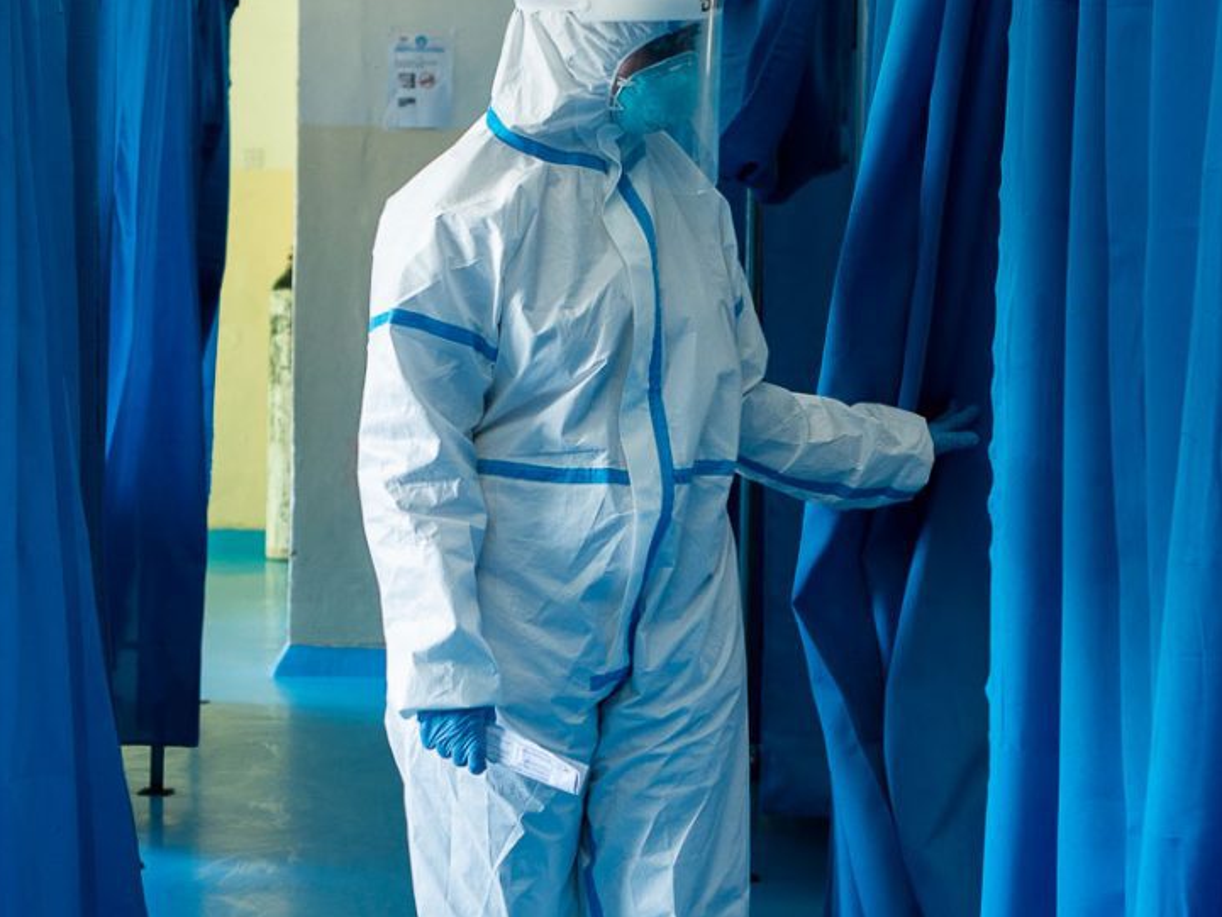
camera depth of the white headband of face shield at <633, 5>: 303.9cm
